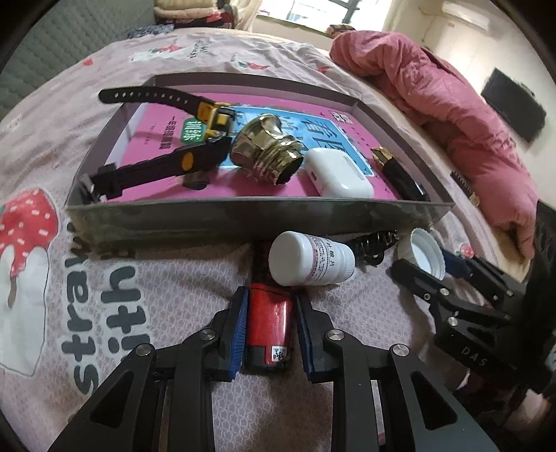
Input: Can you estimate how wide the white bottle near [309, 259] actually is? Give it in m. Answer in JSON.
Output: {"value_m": 0.024}
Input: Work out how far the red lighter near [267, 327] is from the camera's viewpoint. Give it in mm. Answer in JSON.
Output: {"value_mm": 96}
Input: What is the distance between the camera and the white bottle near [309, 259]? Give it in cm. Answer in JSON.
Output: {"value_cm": 9.5}
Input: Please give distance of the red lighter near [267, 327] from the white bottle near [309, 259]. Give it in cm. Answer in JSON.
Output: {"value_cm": 3.8}
